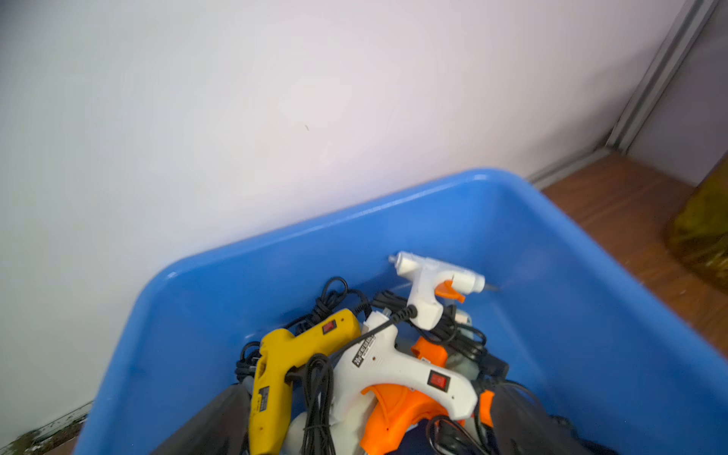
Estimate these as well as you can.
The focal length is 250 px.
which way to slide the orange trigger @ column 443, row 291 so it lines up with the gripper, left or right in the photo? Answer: Left.
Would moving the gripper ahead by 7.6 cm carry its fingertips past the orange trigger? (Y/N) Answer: N.
